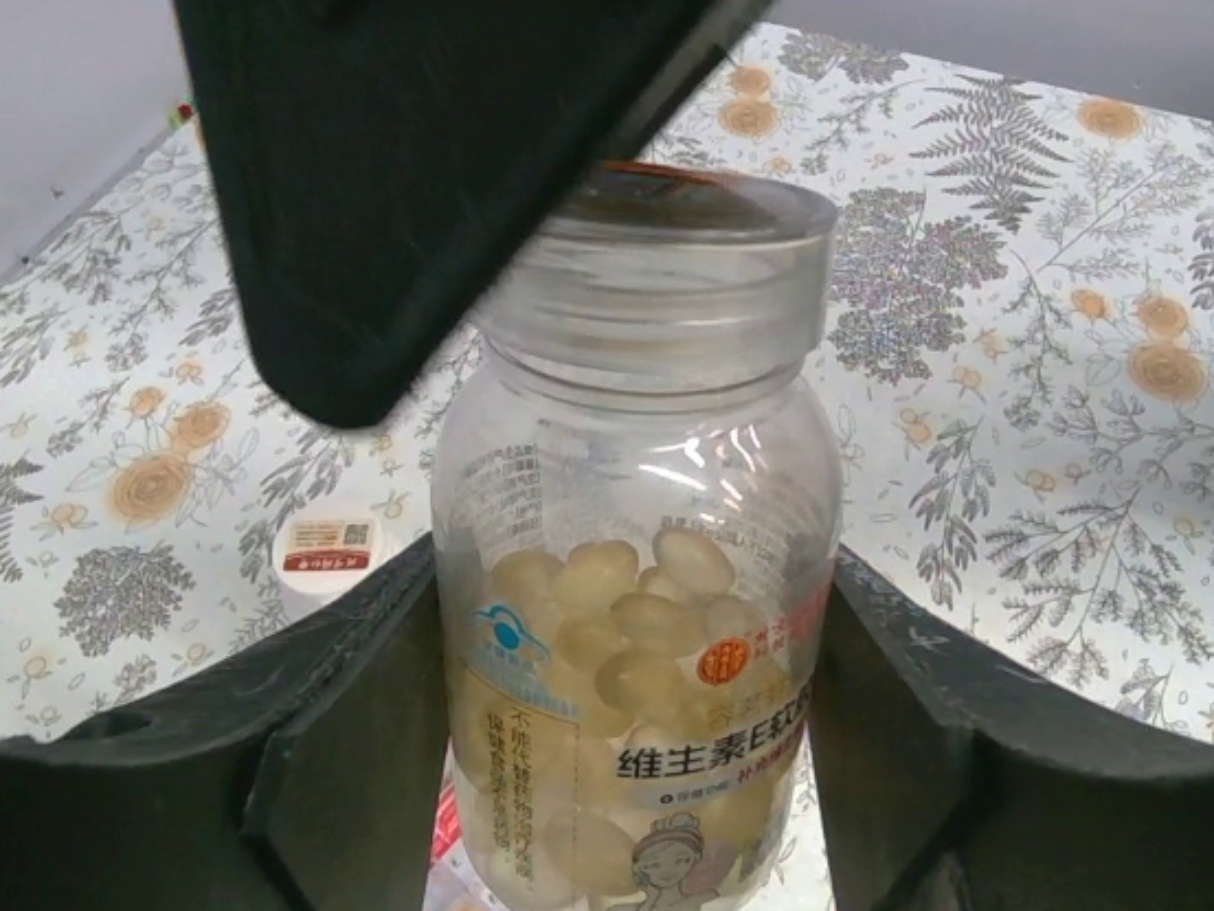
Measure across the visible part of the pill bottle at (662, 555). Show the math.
Physical size ≈ 4.6 cm
Edge pixels: (437, 555), (833, 555)
Apparent size = 833 - 437 = 396 px
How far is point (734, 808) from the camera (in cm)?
11.0
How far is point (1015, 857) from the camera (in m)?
0.062
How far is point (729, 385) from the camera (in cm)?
9.4
